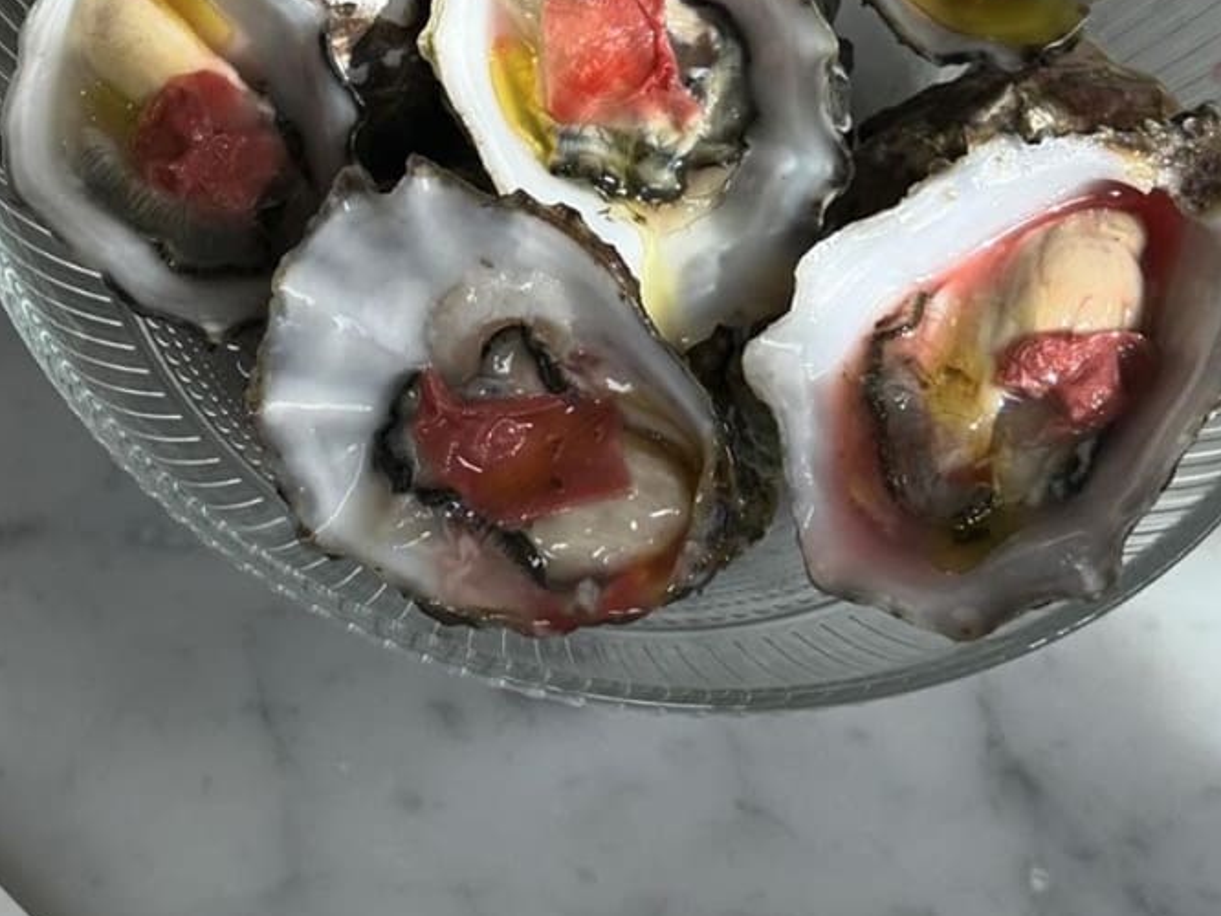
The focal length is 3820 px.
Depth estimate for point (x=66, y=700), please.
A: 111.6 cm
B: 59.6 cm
B
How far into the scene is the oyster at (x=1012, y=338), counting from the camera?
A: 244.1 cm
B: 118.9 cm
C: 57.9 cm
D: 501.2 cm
C
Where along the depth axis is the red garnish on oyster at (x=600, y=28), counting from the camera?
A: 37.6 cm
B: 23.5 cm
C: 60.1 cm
C
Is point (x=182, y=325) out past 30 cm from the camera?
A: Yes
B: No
A
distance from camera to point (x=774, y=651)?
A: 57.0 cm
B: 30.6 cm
A
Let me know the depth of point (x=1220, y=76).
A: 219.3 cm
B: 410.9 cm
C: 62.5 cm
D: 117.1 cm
C
